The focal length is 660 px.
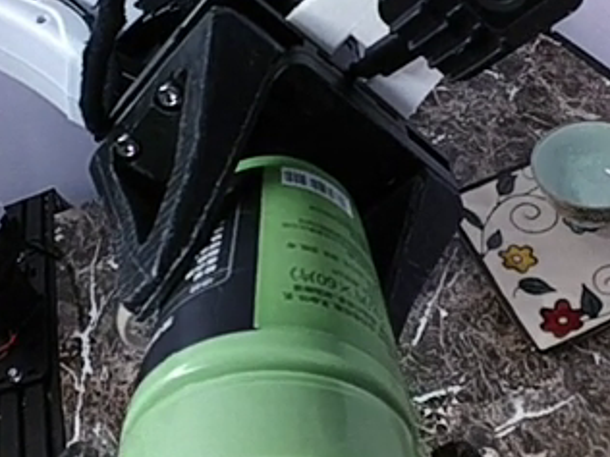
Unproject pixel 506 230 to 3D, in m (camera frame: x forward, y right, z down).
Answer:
(0.613, 0.192, 0.005)

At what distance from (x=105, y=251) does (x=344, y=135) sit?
595mm

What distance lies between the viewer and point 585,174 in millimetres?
592

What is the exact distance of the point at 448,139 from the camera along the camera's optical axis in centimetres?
73.7

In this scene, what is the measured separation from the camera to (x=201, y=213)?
13.7 cm

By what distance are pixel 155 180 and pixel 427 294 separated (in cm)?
45.1

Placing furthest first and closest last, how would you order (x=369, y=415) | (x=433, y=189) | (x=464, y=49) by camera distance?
(x=433, y=189)
(x=464, y=49)
(x=369, y=415)

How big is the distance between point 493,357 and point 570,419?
8.7cm

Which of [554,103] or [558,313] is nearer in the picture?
[558,313]

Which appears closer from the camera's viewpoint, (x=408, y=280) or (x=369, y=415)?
(x=369, y=415)

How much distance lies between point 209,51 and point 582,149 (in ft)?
1.731

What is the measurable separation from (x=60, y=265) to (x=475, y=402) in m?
0.476

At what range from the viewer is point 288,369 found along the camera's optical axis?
89 mm

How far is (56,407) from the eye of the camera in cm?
58.2

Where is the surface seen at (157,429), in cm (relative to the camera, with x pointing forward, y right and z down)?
(8.5, -1.9, 2.7)

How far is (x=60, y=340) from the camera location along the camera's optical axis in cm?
64.4

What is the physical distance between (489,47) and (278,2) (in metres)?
0.115

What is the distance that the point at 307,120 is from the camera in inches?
7.18

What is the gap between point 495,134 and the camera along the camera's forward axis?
0.729 meters

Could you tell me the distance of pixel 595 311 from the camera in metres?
0.520

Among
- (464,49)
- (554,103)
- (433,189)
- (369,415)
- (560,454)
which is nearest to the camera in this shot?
(369,415)

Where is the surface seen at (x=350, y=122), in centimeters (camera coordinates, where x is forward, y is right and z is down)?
(18.4, 1.3, -3.0)
